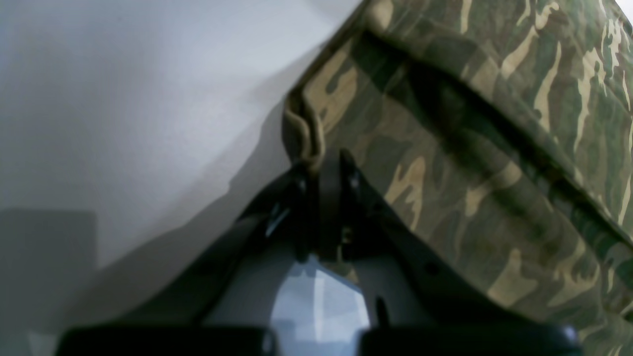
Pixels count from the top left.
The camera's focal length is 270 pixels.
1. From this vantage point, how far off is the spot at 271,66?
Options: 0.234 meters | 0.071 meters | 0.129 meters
0.129 meters
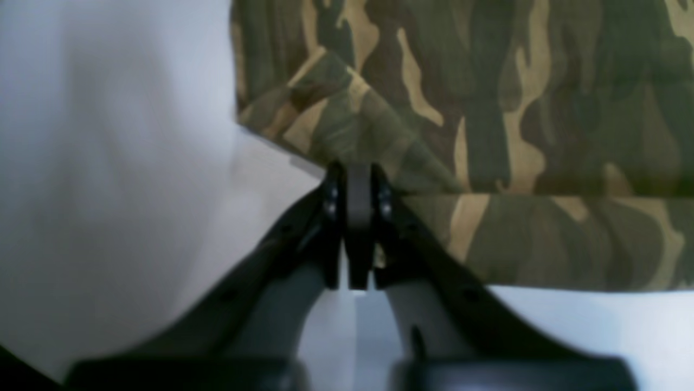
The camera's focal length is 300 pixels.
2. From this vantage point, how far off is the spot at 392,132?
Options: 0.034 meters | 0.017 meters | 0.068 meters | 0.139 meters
0.139 meters
